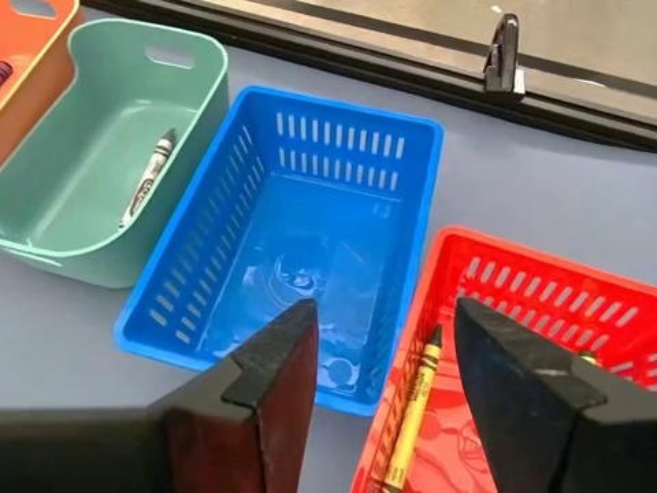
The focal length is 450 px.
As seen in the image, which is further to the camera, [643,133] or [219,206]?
[643,133]

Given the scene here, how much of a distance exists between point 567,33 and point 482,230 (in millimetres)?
1844

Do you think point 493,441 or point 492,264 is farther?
point 492,264

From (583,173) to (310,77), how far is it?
20.3 cm

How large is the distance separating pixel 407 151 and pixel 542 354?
7.33 inches

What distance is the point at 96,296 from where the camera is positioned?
251mm

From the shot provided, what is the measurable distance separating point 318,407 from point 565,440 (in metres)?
0.168

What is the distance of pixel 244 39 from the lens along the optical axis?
0.346 m

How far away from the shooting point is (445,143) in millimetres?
298

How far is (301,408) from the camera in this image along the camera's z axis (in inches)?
3.36

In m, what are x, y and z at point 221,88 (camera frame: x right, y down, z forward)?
(-0.059, -0.087, 0.246)

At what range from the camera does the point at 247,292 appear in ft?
0.808

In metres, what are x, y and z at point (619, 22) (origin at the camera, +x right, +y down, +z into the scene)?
(1.162, -0.894, 1.707)

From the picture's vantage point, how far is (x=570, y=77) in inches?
61.66

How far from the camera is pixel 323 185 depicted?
27.9 cm

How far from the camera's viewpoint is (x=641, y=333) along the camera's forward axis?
0.632 feet

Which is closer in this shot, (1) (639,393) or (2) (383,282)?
(1) (639,393)
